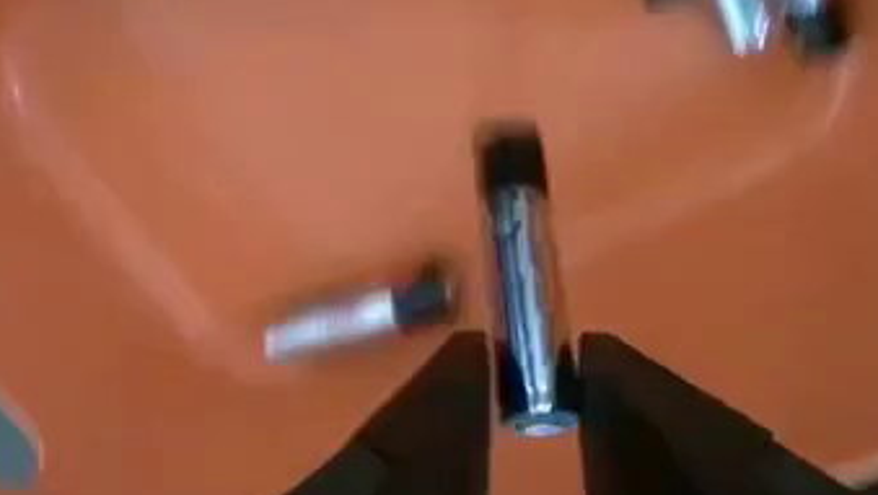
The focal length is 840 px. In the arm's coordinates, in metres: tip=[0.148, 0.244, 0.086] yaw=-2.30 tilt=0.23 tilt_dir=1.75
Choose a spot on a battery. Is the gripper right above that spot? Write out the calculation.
Battery: pixel (516, 273)
Going straight down, the gripper lands at: (539, 355)
Error right in the picture ≈ -0.004 m
Error up in the picture ≈ 0.010 m
Picture right, in the arm's axes = (cos(yaw), sin(yaw)) = (cos(-2.30), sin(-2.30)) = (-0.666, -0.746)
Picture up, in the arm's axes = (-sin(yaw), cos(yaw)) = (0.746, -0.666)
Move = error right × picture right + error up × picture up = -0.004 × (-0.666, -0.746) + 0.010 × (0.746, -0.666) = (0.010, -0.004) m
New position = tip + move = (0.148, 0.244) + (0.010, -0.004) = (0.158, 0.240) m
Distance to move = √(0.010² + (-0.004)²) = 0.011 m
Lined up (within 0.02 m)? 0.011 < 0.02, so yes
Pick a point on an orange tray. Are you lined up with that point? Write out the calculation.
Orange tray: pixel (247, 81)
Going straight down, the gripper lands at: (539, 355)
Error right in the picture ≈ -0.070 m
Error up in the picture ≈ 0.000 m
Picture right, in the arm's axes = (cos(yaw), sin(yaw)) = (cos(-2.30), sin(-2.30)) = (-0.666, -0.746)
Picture up, in the arm's axes = (-sin(yaw), cos(yaw)) = (0.746, -0.666)
Move = error right × picture right + error up × picture up = -0.070 × (-0.666, -0.746) + 0.000 × (0.746, -0.666) = (0.047, 0.052) m
New position = tip + move = (0.148, 0.244) + (0.047, 0.052) = (0.195, 0.296) m
Distance to move = √(0.047² + 0.052²) = 0.070 m
Lined up (within 0.02 m)? 0.070 ≥ 0.02, so no
